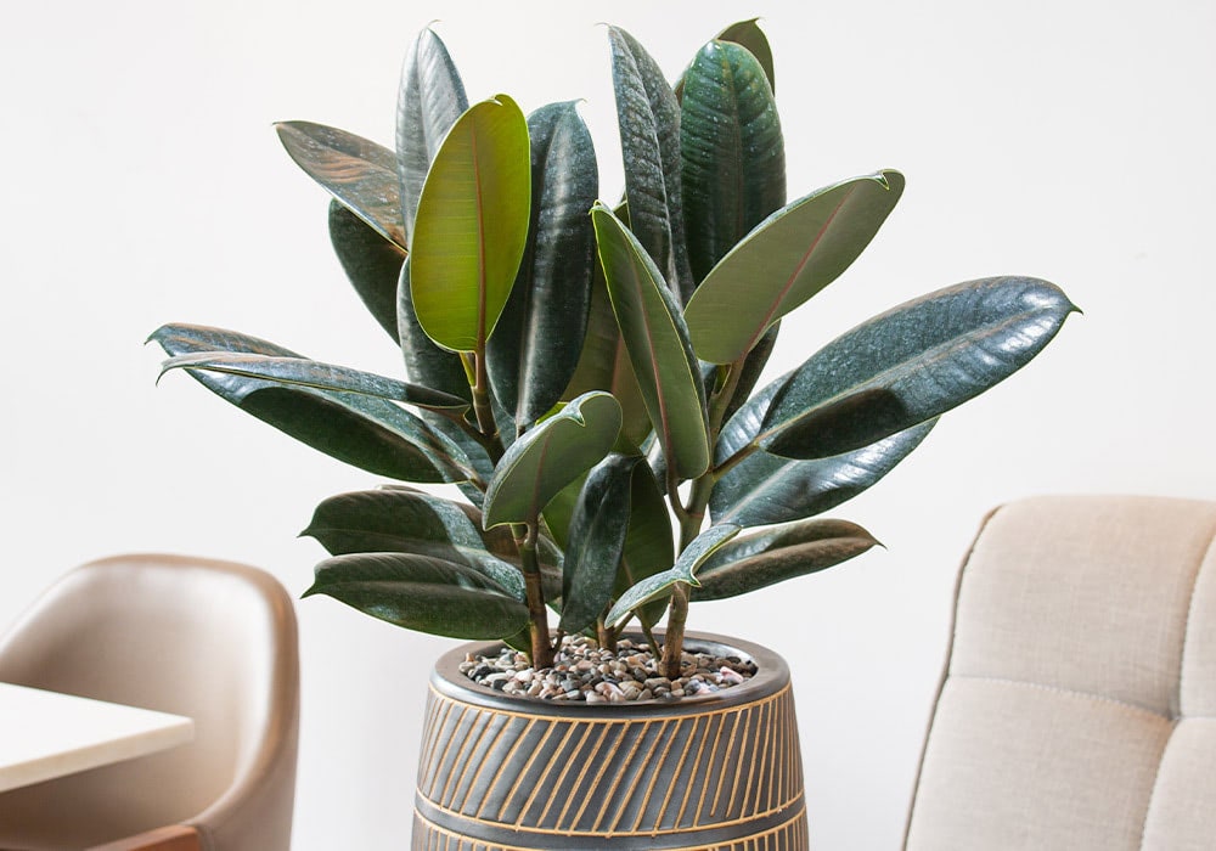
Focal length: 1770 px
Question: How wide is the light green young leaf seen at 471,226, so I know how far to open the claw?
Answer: approx. 0.08 meters

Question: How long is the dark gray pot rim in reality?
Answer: approx. 0.26 meters

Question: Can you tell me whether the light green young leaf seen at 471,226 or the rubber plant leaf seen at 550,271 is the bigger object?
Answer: the rubber plant leaf

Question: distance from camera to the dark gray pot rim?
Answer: approx. 1.22 meters

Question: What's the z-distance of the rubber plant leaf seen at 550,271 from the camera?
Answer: approx. 1.29 meters

